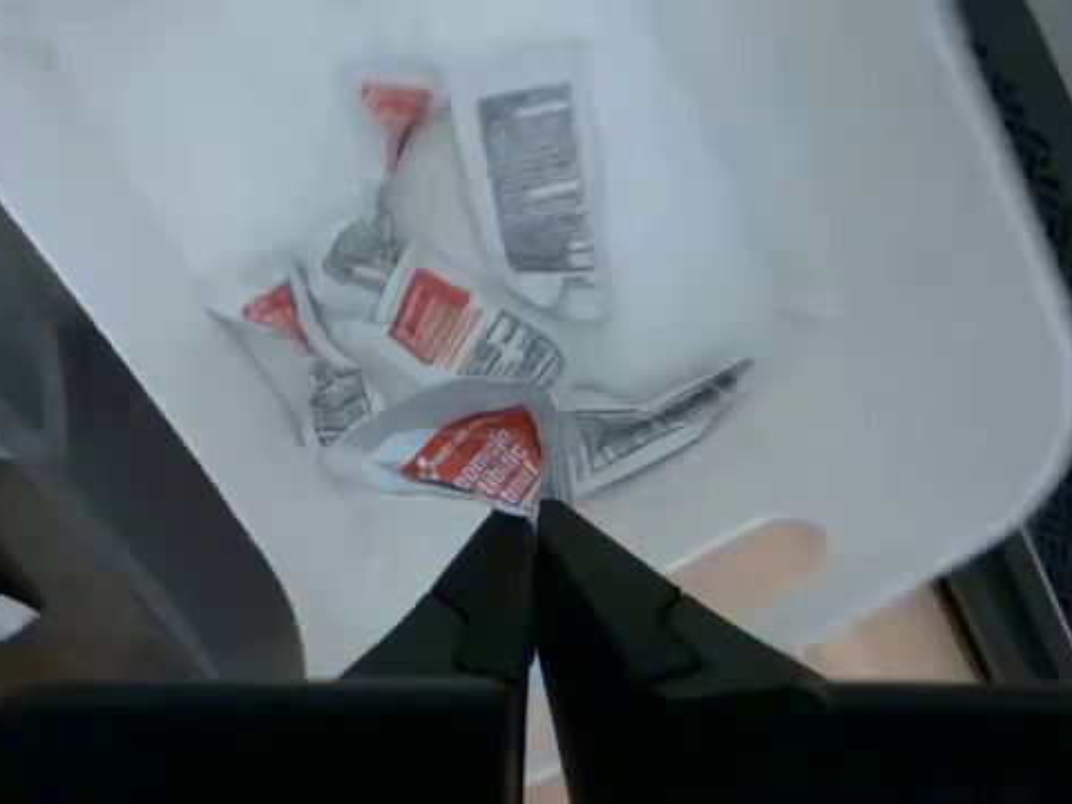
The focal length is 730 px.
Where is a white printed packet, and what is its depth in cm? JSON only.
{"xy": [260, 302], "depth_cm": 17.5}
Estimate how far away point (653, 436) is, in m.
0.19
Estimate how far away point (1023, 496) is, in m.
0.11
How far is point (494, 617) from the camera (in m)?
0.07
